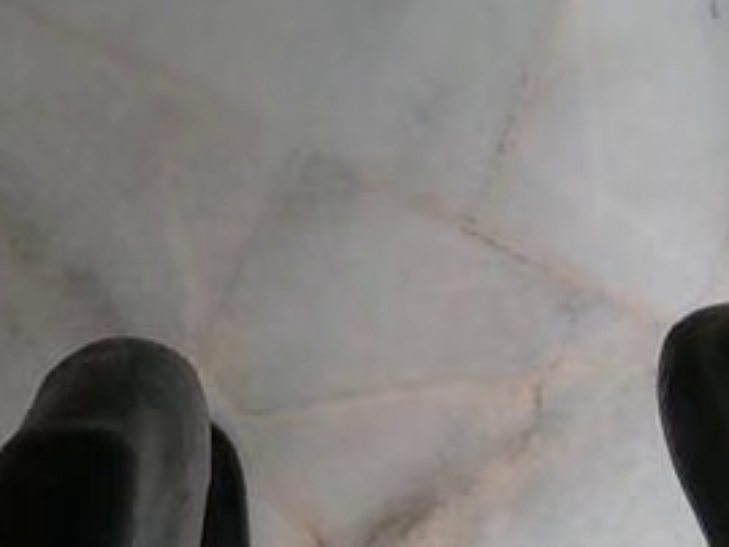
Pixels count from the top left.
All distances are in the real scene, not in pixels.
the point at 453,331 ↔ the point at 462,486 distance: 90mm.
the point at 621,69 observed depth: 668mm.
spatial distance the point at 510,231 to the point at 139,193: 219mm.
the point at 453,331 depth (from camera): 643mm.
